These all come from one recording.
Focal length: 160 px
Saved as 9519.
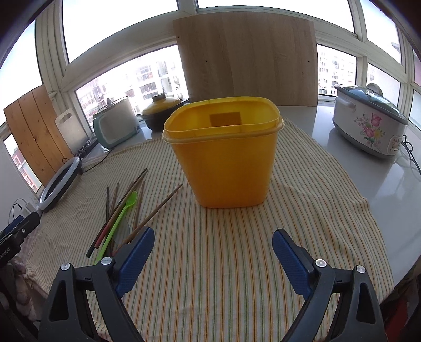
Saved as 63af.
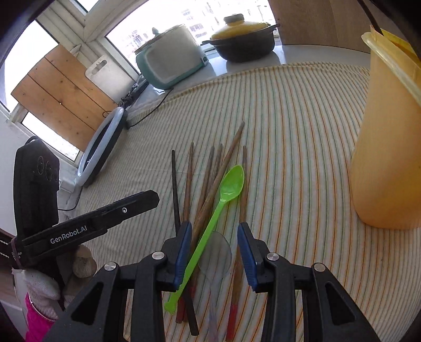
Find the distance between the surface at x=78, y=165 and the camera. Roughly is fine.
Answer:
About 439 millimeters from the camera.
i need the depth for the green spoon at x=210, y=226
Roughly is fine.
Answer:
154 millimeters from the camera.
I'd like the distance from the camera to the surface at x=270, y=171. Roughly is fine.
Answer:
Depth: 168 millimeters.
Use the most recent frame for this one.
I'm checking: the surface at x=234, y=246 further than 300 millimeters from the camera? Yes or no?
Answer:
no
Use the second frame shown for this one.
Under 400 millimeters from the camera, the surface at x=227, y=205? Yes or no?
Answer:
yes
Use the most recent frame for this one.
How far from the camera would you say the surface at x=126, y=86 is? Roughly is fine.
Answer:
Somewhere near 542 millimeters.
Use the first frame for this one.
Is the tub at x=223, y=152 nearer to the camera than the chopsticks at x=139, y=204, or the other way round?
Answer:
The tub is closer.
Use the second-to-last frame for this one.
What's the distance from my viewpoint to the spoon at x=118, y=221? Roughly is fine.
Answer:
251 millimeters or so.
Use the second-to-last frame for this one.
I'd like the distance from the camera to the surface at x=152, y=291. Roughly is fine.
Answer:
Roughly 173 millimeters.
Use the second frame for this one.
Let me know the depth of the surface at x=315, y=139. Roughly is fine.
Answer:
Looks like 158 millimeters.
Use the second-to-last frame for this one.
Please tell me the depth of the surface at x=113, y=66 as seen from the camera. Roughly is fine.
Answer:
475 millimeters, roughly.
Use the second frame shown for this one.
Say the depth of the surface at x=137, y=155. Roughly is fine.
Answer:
288 millimeters, roughly.
